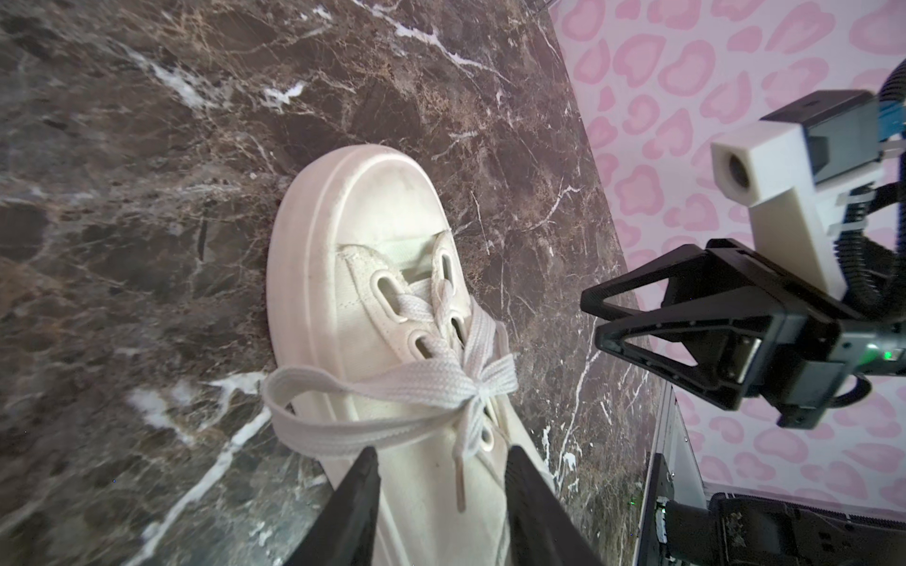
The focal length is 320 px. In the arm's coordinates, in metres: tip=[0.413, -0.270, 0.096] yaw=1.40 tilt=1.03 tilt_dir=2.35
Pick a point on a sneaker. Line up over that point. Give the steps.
Sneaker: at (394, 376)
Going straight down, the gripper lands at: (399, 457)
Error right in the picture ≈ -0.003 m
Error up in the picture ≈ 0.025 m
Picture right, in the arm's axes = (cos(yaw), sin(yaw)) = (cos(1.40), sin(1.40)) = (0.170, 0.985)
Picture up, in the arm's axes = (-sin(yaw), cos(yaw)) = (-0.985, 0.170)
Move = error right × picture right + error up × picture up = -0.003 × (0.170, 0.985) + 0.025 × (-0.985, 0.170) = (-0.025, 0.001) m
Goal = tip + move = (0.413, -0.270) + (-0.025, 0.001) = (0.388, -0.269) m
Length of the move = √((-0.025)² + 0.001²) = 0.025 m
Lined up already (within 0.02 m)? 0.025 ≥ 0.02, so no
